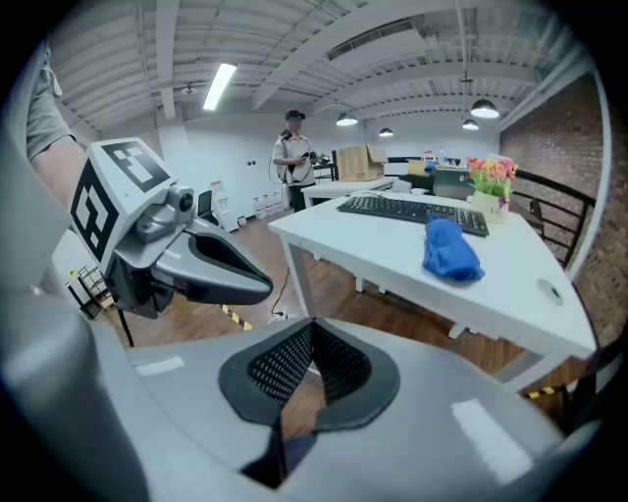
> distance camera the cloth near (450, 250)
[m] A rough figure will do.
0.17
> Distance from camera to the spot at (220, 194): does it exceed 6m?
nope
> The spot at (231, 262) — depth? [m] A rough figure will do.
0.14
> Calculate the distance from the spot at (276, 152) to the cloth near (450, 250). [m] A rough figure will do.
1.74
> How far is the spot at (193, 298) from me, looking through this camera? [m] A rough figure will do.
0.10
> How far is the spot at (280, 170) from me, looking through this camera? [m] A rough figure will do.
1.62
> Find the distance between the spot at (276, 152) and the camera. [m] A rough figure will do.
1.42
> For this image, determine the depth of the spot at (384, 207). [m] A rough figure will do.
0.41
